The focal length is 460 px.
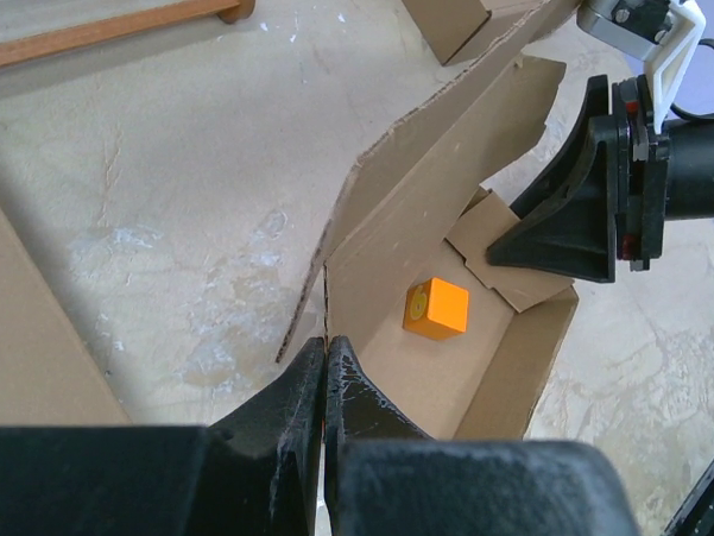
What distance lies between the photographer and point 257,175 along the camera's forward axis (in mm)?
289

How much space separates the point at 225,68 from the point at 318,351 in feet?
0.798

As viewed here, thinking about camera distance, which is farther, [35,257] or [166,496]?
[35,257]

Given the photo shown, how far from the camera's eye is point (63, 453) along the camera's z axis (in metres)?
0.031

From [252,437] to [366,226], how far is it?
9.8 centimetres

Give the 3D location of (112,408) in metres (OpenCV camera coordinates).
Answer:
(-0.101, 0.058, 0.188)

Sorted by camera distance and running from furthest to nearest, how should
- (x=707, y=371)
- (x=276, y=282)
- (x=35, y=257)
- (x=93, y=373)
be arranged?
(x=707, y=371) > (x=276, y=282) > (x=35, y=257) > (x=93, y=373)

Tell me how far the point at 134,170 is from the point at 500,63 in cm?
19.5

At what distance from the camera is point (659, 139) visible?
0.222 meters

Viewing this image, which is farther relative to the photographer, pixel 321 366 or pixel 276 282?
pixel 276 282

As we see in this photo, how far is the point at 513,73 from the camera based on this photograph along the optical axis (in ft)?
0.724

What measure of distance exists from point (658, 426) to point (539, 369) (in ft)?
0.664

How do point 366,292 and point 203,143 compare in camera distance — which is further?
point 203,143

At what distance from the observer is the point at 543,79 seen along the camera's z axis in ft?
0.822

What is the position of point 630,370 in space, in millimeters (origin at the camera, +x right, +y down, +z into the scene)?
(240, 90, 403)

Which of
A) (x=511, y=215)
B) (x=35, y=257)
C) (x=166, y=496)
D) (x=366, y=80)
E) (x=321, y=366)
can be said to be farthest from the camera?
(x=366, y=80)

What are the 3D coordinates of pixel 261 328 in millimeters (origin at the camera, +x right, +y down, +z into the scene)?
(-54, 34, 261)

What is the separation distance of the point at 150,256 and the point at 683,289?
51.5 cm

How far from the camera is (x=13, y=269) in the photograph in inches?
7.36

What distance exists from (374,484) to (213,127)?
287mm

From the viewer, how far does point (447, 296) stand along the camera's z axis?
0.289 meters

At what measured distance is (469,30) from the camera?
0.372 m

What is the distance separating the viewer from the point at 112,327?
225mm
